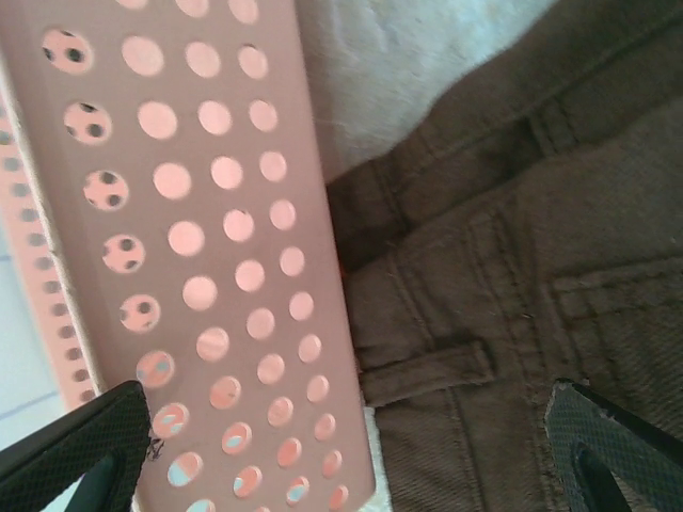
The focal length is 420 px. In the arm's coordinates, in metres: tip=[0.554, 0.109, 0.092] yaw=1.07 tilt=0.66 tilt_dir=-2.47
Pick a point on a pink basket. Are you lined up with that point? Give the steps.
Pink basket: at (203, 235)
Where the gripper would land, going straight down: (454, 317)
Offset right in the image ~ -0.043 m
Offset up in the image ~ 0.036 m
Image right, in the arm's axes = (cos(yaw), sin(yaw)) = (cos(1.07), sin(1.07)) = (0.480, 0.877)
Image up, in the arm's axes = (-sin(yaw), cos(yaw)) = (-0.877, 0.480)
Move = offset right * image right + offset up * image up = -0.043 * (0.480, 0.877) + 0.036 * (-0.877, 0.480) = (-0.052, -0.020) m
Target = tip + move = (0.554, 0.109) + (-0.052, -0.020) = (0.502, 0.089) m
Distance to move = sqrt((-0.052)**2 + (-0.020)**2) = 0.056 m
Lined up (within 0.02 m)? 0.056 >= 0.02, so no
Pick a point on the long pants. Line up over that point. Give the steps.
Long pants: at (502, 267)
Where the gripper would land, going straight down: (454, 317)
Offset right in the image ~ 0.015 m
Offset up in the image ~ 0.020 m
Image right, in the arm's axes = (cos(yaw), sin(yaw)) = (cos(1.07), sin(1.07)) = (0.480, 0.877)
Image up, in the arm's axes = (-sin(yaw), cos(yaw)) = (-0.877, 0.480)
Move = offset right * image right + offset up * image up = 0.015 * (0.480, 0.877) + 0.020 * (-0.877, 0.480) = (-0.010, 0.023) m
Target = tip + move = (0.554, 0.109) + (-0.010, 0.023) = (0.544, 0.132) m
Distance to move = sqrt((-0.010)**2 + 0.023**2) = 0.025 m
Lined up before moving (within 0.02 m)? 0.025 >= 0.02, so no
